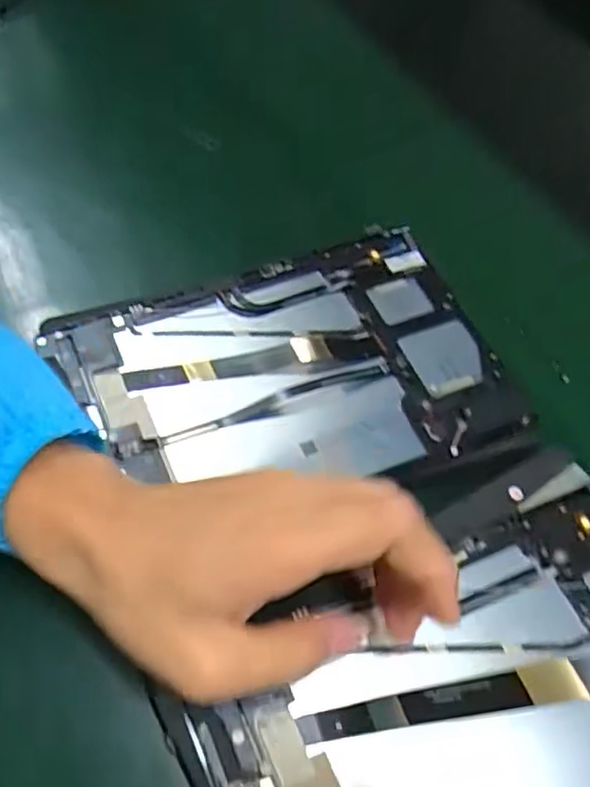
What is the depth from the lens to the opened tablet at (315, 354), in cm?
34.9
